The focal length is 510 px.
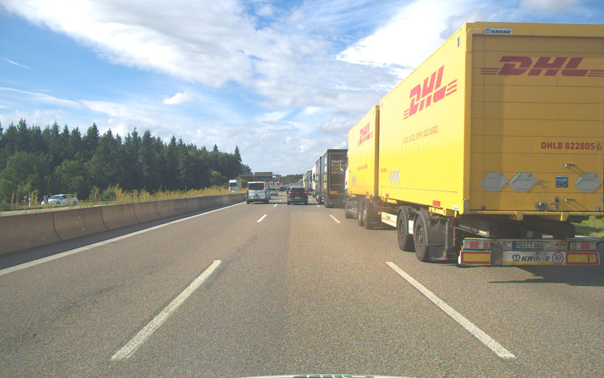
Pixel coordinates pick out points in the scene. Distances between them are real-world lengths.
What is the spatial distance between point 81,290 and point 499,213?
640 centimetres

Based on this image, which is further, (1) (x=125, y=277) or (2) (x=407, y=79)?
(2) (x=407, y=79)

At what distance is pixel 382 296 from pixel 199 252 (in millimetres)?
5723

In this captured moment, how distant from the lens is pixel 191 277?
8560 millimetres

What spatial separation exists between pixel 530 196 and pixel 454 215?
4.30 ft

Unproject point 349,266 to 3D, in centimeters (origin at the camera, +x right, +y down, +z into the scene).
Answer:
(83, 150, 994)

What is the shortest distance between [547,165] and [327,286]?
3.93 metres

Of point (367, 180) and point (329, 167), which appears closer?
point (367, 180)

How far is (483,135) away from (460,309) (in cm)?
285

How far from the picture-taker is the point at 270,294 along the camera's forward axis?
722 centimetres

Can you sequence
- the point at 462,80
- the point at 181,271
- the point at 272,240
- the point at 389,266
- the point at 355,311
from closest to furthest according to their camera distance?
the point at 355,311, the point at 462,80, the point at 181,271, the point at 389,266, the point at 272,240

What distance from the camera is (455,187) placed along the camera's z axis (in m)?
8.44

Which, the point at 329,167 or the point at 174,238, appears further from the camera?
the point at 329,167

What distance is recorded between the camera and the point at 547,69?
8036mm

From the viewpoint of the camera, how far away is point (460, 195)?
8192 millimetres

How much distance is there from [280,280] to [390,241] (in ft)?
22.9

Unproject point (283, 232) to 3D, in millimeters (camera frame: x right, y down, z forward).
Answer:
(-769, 1469, 16940)

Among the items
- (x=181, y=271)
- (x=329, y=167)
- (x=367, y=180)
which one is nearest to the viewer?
(x=181, y=271)

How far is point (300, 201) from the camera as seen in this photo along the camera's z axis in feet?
141

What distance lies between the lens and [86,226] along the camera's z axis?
15918 millimetres

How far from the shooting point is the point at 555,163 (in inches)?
318

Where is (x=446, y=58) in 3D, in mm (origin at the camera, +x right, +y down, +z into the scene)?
(2502, -2180, 9119)

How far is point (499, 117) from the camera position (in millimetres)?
8027
